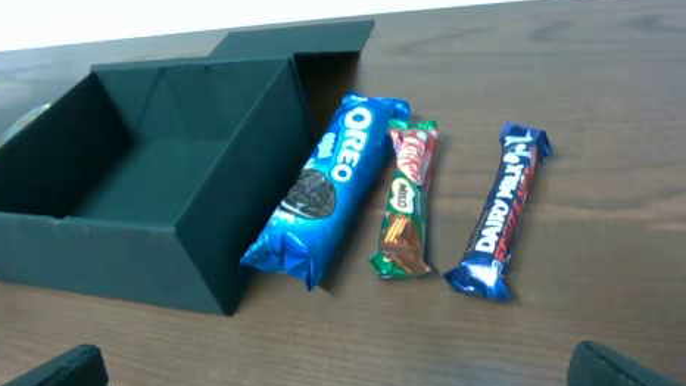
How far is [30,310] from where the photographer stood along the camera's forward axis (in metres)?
0.324

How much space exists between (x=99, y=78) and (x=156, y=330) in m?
0.249

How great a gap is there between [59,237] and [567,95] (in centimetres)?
38.7

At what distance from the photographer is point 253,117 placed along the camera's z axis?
310mm

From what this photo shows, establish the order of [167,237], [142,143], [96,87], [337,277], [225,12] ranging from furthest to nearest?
[225,12] > [142,143] > [96,87] > [337,277] > [167,237]

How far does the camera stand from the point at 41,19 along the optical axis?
732mm

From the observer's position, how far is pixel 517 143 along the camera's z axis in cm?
31.9

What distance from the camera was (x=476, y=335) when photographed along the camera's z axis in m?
0.251

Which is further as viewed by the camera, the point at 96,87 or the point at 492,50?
the point at 492,50

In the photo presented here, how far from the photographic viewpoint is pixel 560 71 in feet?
1.390

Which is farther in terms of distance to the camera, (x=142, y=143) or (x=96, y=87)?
(x=142, y=143)

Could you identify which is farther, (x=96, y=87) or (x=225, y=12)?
(x=225, y=12)

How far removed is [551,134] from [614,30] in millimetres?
178

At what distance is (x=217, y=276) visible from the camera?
0.906 ft

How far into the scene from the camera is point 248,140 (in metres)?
0.304

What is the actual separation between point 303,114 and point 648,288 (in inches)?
10.20

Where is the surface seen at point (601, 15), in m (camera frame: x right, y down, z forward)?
(0.258, -0.177, 0.486)

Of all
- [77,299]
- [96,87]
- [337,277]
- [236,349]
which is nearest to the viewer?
[236,349]

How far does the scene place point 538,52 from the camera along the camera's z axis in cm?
45.6

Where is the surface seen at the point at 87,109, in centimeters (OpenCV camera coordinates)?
(-22.3, -7.3, 41.1)

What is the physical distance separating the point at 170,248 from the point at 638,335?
0.793 feet

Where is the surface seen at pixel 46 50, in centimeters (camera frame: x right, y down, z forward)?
(-47.2, -22.6, 74.7)

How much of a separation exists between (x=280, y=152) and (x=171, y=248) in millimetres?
123
